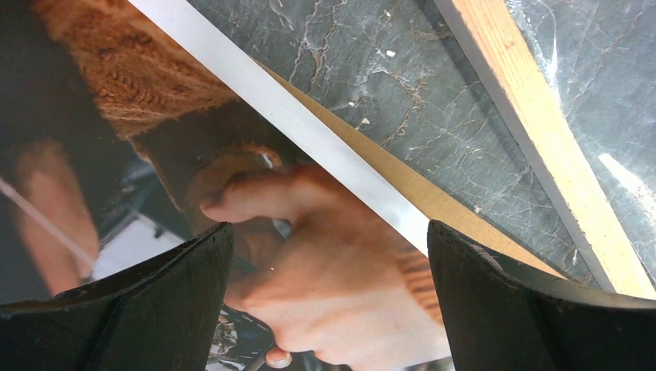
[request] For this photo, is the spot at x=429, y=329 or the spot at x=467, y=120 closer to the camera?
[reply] The spot at x=467, y=120
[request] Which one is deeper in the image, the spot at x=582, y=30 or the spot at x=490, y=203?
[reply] The spot at x=490, y=203
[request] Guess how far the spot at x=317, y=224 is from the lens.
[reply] Approximately 17.5 cm
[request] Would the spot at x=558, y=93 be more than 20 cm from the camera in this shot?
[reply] No
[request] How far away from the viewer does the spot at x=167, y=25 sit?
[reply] Approximately 14.2 cm
